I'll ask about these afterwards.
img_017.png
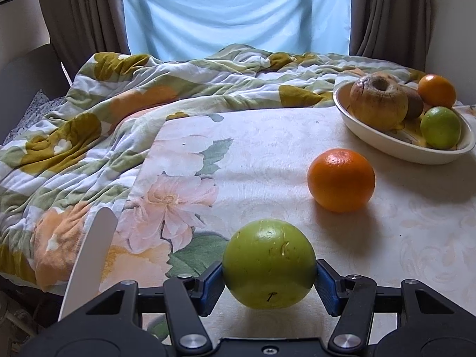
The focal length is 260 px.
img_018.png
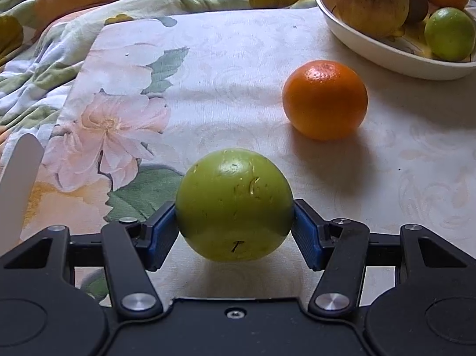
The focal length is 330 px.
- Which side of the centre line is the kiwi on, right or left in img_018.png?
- Right
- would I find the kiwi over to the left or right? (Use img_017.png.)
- Right
